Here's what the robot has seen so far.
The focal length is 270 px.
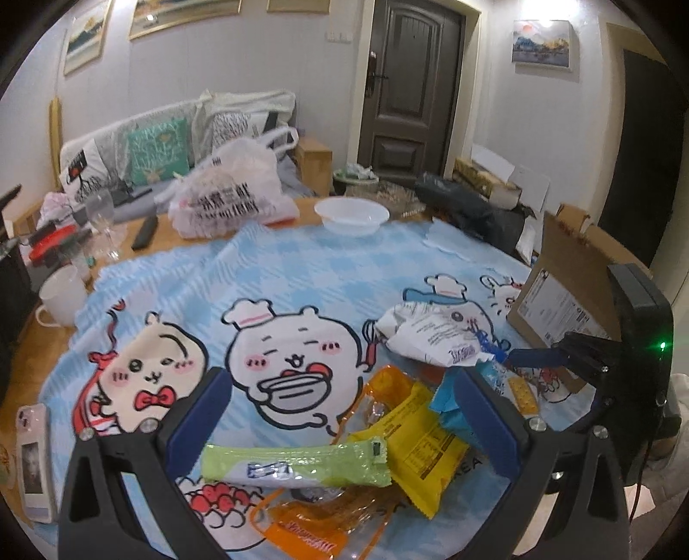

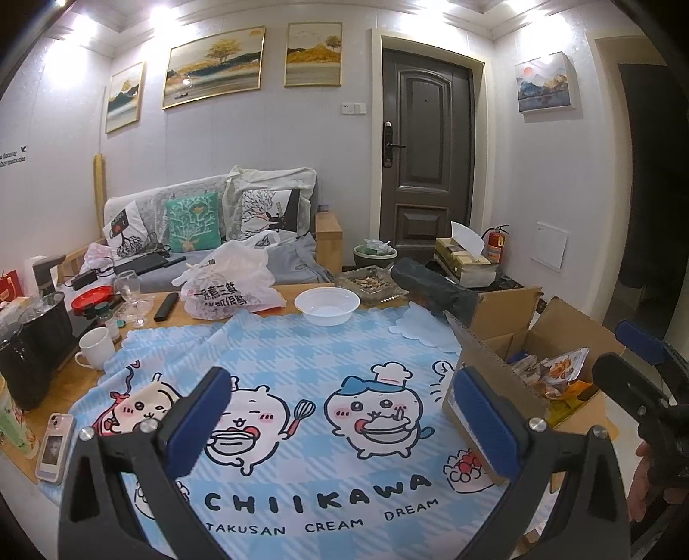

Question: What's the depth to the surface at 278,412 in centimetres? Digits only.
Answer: 33.9

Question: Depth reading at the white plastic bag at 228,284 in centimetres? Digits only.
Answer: 50.3

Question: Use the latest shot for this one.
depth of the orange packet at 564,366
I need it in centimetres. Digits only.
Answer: 23.0

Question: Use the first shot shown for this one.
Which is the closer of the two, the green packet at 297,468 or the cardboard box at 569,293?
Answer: green packet

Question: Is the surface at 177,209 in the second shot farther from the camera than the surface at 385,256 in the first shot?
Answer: yes

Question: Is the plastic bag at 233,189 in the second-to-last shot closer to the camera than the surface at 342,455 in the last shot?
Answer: no

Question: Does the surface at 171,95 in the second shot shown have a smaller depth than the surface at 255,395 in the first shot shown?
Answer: no

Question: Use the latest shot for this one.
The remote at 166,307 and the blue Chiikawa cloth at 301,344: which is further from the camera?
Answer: remote

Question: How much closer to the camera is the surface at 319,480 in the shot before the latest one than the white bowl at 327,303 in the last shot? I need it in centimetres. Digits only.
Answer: 48.6

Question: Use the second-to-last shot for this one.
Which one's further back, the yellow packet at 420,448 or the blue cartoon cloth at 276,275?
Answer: blue cartoon cloth

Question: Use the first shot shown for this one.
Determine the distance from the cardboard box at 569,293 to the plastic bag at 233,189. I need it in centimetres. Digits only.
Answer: 49.0

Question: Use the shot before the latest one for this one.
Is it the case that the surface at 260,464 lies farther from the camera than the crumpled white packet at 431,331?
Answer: no

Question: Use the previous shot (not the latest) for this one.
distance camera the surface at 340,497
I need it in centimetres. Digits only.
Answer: 13.7

